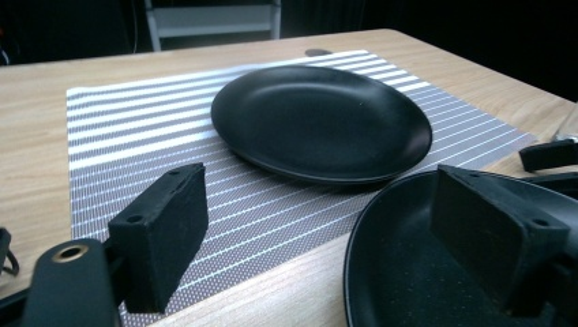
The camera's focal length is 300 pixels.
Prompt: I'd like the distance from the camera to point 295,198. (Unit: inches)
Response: 9.2 inches

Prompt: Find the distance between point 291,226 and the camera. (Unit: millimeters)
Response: 212 millimeters

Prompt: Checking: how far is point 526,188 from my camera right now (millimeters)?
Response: 211 millimeters

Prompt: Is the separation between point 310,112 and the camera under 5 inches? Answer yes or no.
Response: No

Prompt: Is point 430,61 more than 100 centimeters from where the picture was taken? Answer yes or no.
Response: No

